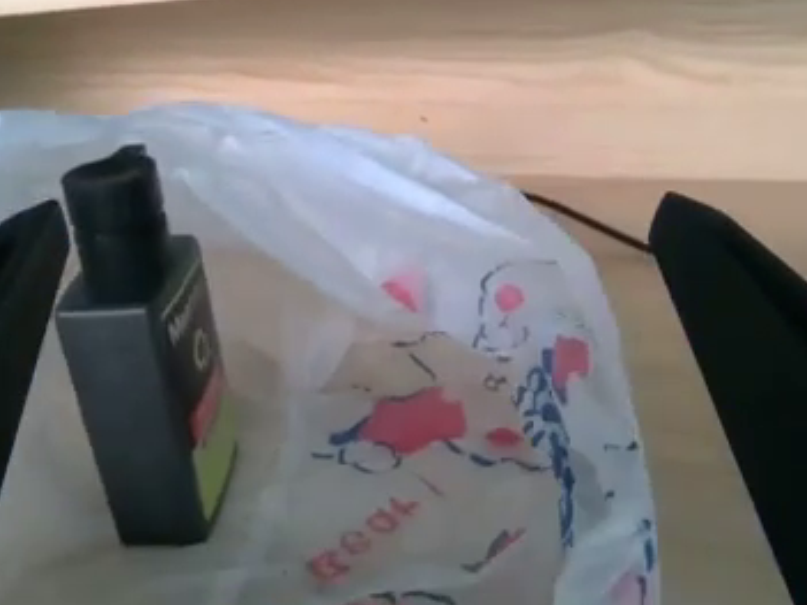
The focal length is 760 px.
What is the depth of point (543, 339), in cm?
25.5
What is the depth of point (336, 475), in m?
0.307
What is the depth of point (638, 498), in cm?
17.3
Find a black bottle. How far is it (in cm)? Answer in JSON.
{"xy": [136, 323], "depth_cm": 23.7}
